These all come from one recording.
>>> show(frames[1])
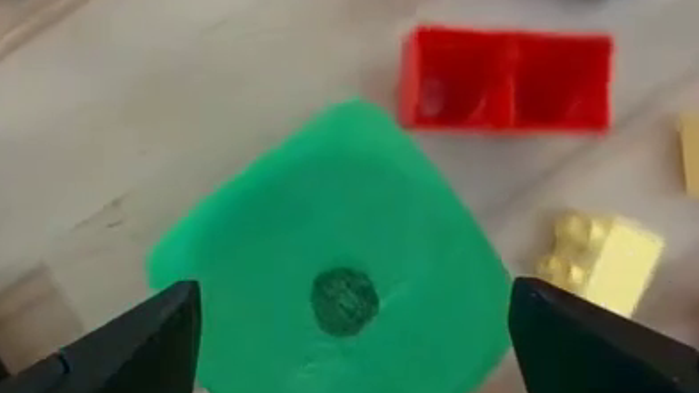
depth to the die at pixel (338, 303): 138 millimetres
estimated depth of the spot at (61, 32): 201 millimetres
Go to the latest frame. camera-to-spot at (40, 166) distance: 203 millimetres
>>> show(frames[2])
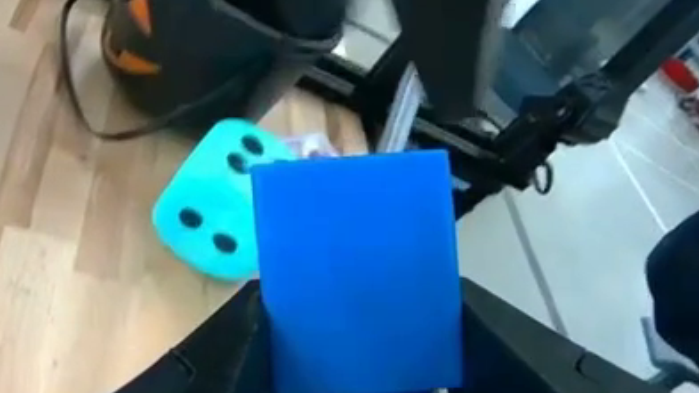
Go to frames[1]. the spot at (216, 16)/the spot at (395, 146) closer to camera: the spot at (395, 146)
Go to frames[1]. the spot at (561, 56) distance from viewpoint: 193 millimetres
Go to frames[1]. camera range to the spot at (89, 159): 205 millimetres
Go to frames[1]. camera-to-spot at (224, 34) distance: 207 millimetres
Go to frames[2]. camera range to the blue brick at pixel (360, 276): 89 millimetres
